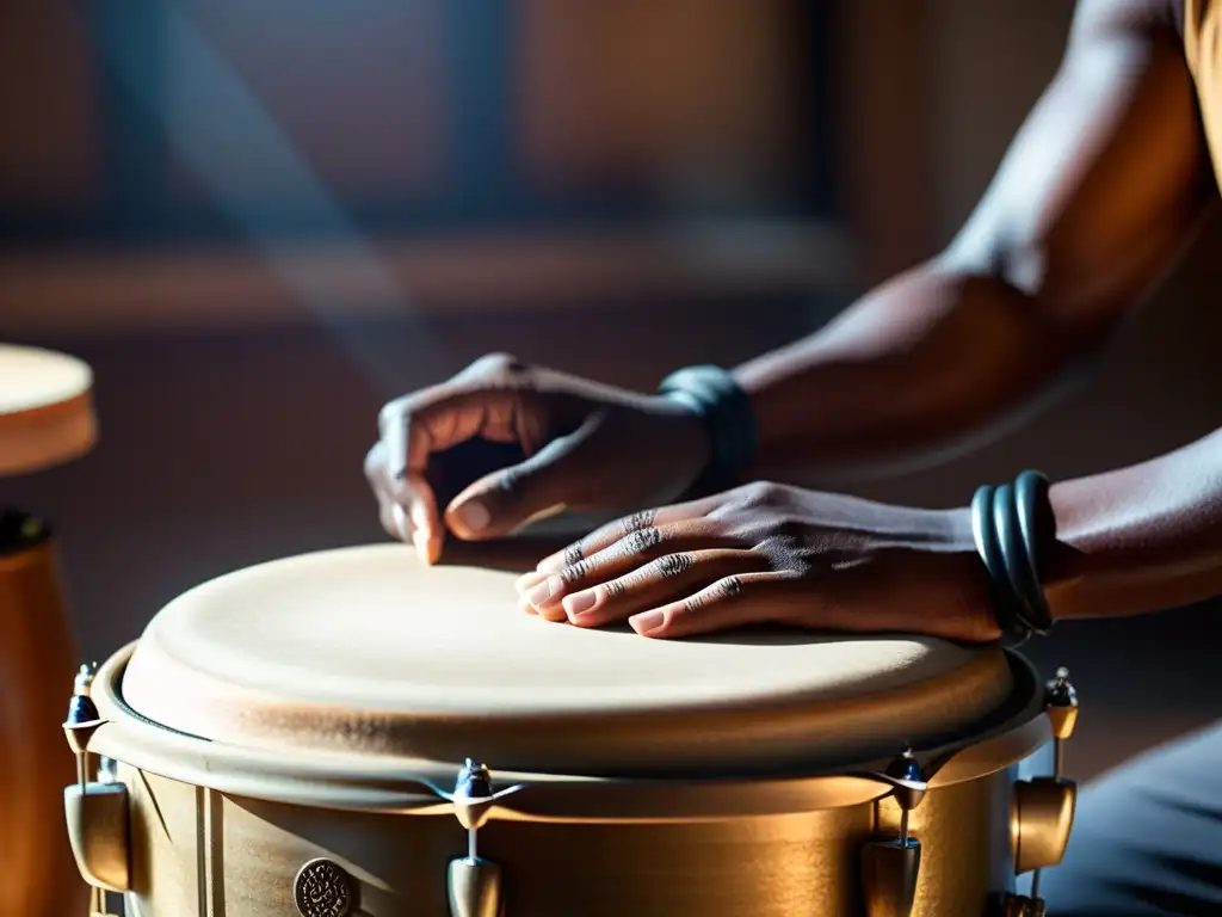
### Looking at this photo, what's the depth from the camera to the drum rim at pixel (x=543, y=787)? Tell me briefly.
Roughly 903 mm.

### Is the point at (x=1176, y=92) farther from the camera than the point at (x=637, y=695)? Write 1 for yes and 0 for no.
1

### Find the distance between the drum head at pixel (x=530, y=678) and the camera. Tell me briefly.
It's roughly 957 mm from the lens.

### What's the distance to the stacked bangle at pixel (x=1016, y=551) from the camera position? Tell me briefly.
I'd estimate 1034 mm.

